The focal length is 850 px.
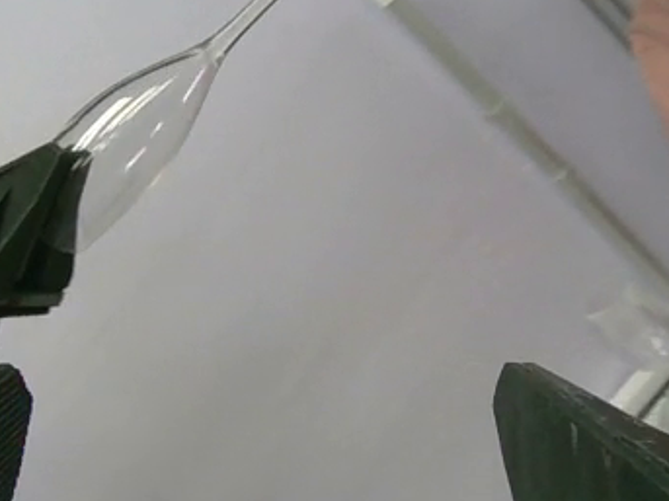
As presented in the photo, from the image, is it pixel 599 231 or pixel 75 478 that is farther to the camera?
pixel 599 231

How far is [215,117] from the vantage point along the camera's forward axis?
2.813 feet

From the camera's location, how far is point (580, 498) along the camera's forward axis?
11.4 centimetres

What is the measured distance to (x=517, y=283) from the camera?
37.16 inches

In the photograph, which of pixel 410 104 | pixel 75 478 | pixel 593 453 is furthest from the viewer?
pixel 410 104

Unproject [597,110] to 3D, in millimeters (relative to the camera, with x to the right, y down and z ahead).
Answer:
(289, -155, 966)

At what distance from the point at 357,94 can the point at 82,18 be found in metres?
0.289

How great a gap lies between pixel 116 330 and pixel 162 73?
1.558 feet

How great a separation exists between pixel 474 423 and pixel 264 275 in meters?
0.286

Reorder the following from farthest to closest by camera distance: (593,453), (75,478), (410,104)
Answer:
(410,104) > (75,478) > (593,453)

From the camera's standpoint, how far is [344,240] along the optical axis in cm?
89.3

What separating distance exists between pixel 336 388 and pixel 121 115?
53.7 cm

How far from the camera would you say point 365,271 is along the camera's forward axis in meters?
0.899

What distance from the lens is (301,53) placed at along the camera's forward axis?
0.879 metres

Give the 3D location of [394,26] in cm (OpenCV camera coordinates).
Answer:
(6.1, -23.5, 90.4)

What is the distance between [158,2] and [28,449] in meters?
0.466

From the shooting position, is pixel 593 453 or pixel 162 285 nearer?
pixel 593 453

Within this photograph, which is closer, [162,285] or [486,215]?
[162,285]

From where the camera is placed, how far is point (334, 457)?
892 millimetres

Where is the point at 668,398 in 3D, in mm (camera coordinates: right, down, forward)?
(349, 157, 909)

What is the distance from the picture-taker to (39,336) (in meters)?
0.812

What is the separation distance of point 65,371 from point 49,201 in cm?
45.1

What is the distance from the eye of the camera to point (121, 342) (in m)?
0.833
